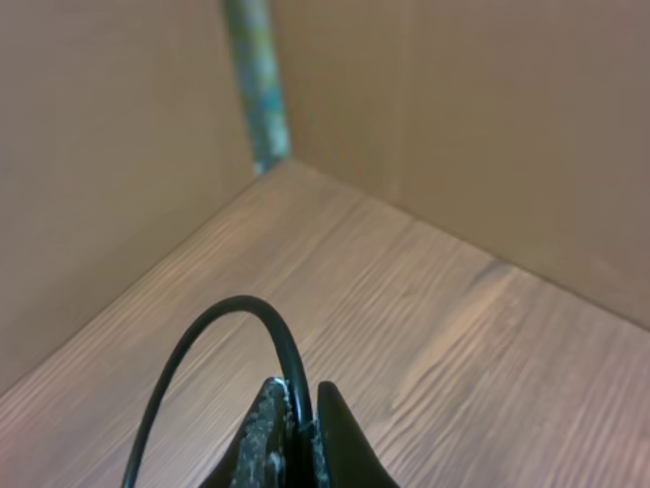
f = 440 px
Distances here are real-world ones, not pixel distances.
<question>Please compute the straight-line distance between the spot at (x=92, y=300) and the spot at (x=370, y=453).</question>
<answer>Measured point to point, the spot at (x=92, y=300) and the spot at (x=370, y=453) are 0.593 metres apart.</answer>
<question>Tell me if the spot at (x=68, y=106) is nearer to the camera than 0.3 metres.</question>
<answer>no</answer>
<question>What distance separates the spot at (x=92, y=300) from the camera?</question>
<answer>From the lens, the spot at (x=92, y=300) is about 0.566 metres away.</answer>
